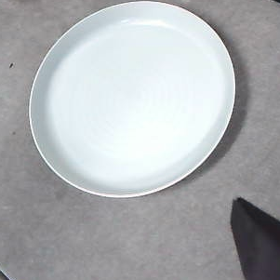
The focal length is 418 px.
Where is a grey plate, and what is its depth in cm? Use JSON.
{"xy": [131, 100], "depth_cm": 38.0}
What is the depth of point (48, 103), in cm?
40.1
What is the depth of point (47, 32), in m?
0.443
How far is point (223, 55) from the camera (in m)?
0.355
